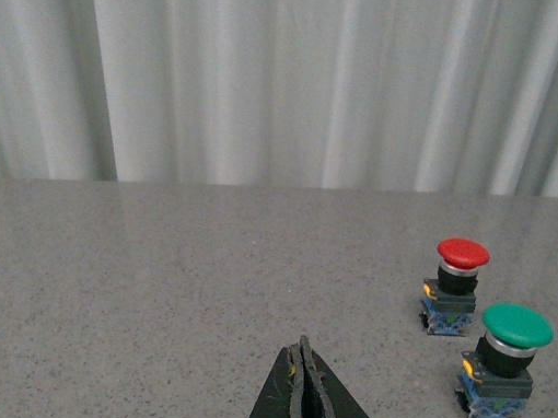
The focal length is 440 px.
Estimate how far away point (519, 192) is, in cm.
66.7
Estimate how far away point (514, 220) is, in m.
0.574
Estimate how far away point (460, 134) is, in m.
0.624
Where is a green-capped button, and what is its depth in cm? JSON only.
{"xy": [516, 325], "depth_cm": 25.7}
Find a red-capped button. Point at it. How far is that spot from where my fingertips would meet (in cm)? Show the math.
Where the fingertips would meet: pixel (288, 355), depth: about 10.2 cm
Red-capped button: pixel (463, 254), depth: about 33.2 cm
Ahead = object depth - fingertip depth = 33.2 - 10.2 = 23.0 cm
Right of the fingertips: about 15.4 cm
Down from the fingertips: about -2.8 cm
Distance = sqrt(ahead^2 + right^2 + down^2) = sqrt(23.0^2 + 15.4^2 + (-2.8)^2) = 27.8 cm
